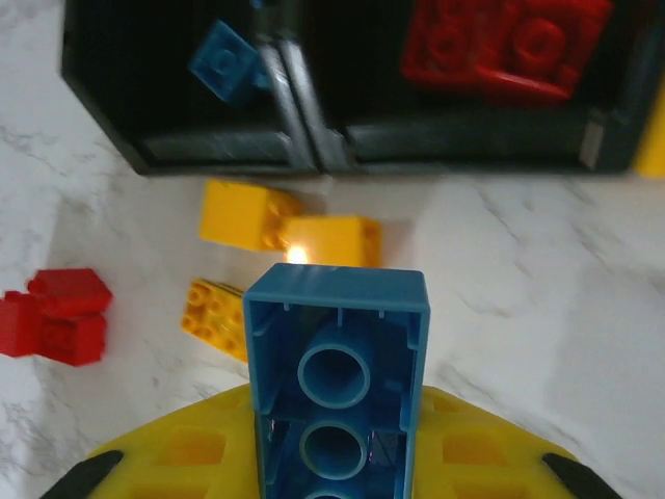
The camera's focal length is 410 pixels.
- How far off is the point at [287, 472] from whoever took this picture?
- 3 inches
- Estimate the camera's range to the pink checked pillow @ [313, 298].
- not in frame
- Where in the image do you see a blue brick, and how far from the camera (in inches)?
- [335, 343], 3 inches
